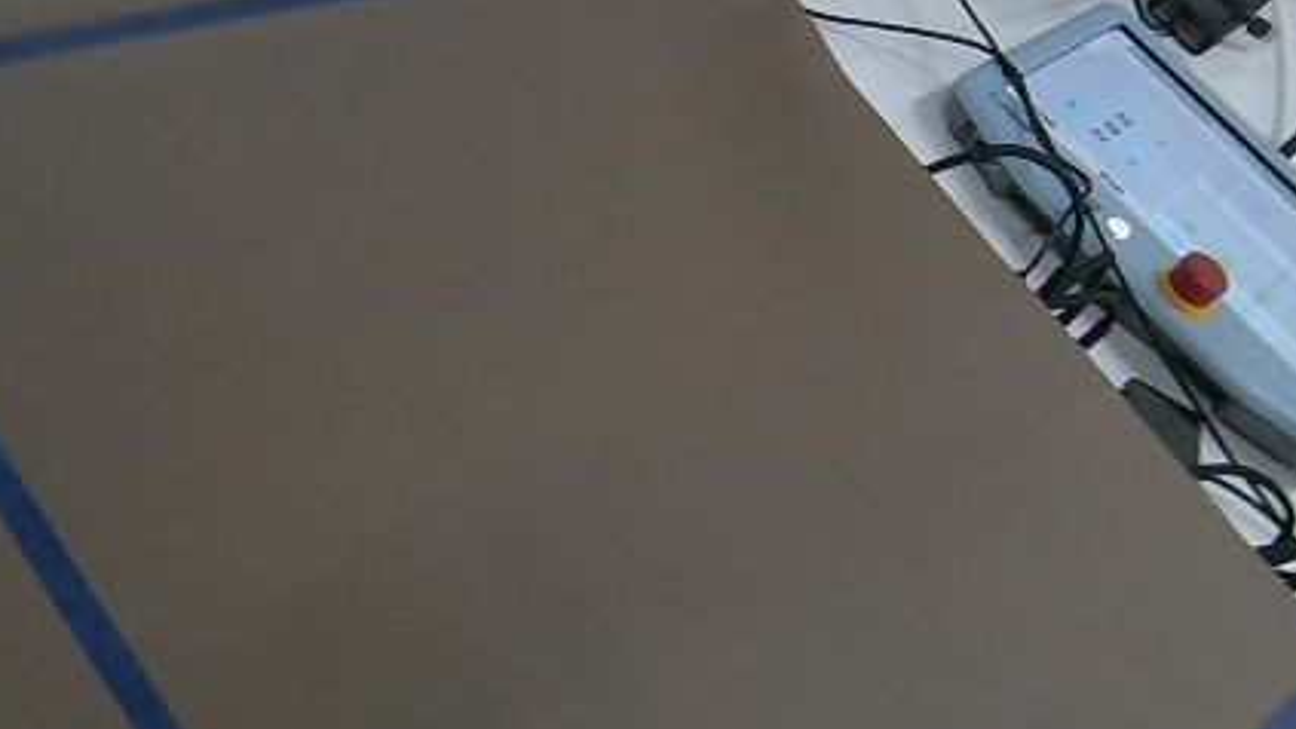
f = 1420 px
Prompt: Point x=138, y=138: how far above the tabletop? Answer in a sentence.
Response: It's 0.0 centimeters up.

